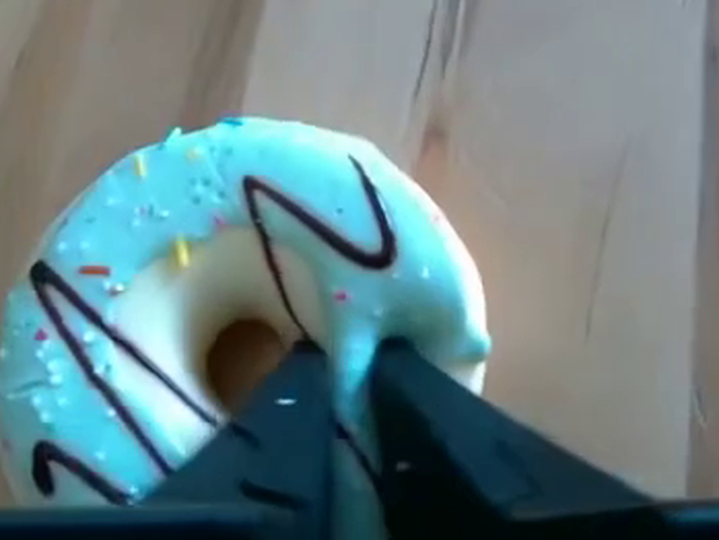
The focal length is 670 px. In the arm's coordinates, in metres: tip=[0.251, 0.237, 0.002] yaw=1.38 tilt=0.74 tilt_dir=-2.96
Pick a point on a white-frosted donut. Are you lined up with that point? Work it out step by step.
White-frosted donut: at (242, 322)
Going straight down, the gripper lands at: (375, 377)
Error right in the image ≈ -0.016 m
Error up in the image ≈ 0.006 m
Image right, in the arm's axes = (cos(yaw), sin(yaw)) = (cos(1.38), sin(1.38)) = (0.190, 0.982)
Image up, in the arm's axes = (-sin(yaw), cos(yaw)) = (-0.982, 0.190)
Move = error right × image right + error up × image up = -0.016 × (0.190, 0.982) + 0.006 × (-0.982, 0.190) = (-0.009, -0.015) m
Goal = tip + move = (0.251, 0.237) + (-0.009, -0.015) = (0.242, 0.222) m
Distance to move = √((-0.009)² + (-0.015)²) = 0.017 m
Lined up (within 0.02 m)? 0.017 < 0.02, so yes
